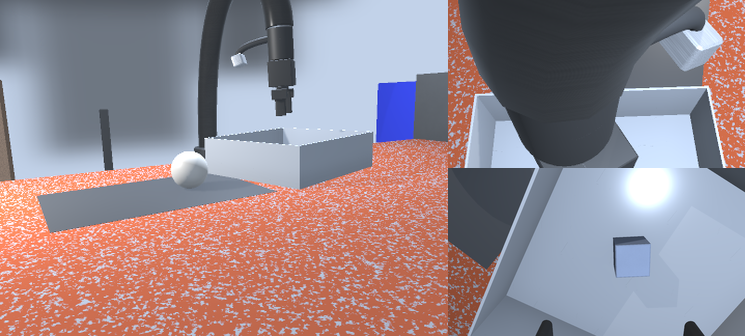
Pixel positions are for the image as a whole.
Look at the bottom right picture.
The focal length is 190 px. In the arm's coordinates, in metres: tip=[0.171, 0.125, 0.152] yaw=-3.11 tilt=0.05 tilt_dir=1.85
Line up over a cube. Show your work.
Cube: at (631, 256)
Where the gripper would land: (608, 262)
Gap right in the picture ≈ 0.024 m
Gap up in the picture ≈ 0.021 m
Picture right, in the arm's axes = (cos(yaw), sin(yaw)) = (cos(-3.11), sin(-3.11)) = (-1.000, -0.032)
Picture up, in the arm's axes = (-sin(yaw), cos(yaw)) = (0.032, -1.000)
Move = gap right × picture right + gap up × picture up = 0.024 × (-1.000, -0.032) + 0.021 × (0.032, -1.000) = (-0.023, -0.022) m
Target = tip + move = (0.171, 0.125) + (-0.023, -0.022) = (0.148, 0.103) m
Distance to move = √((-0.023)² + (-0.022)²) = 0.032 m
Lined up before moving (within 0.02 m)? 0.032 ≥ 0.02, so no
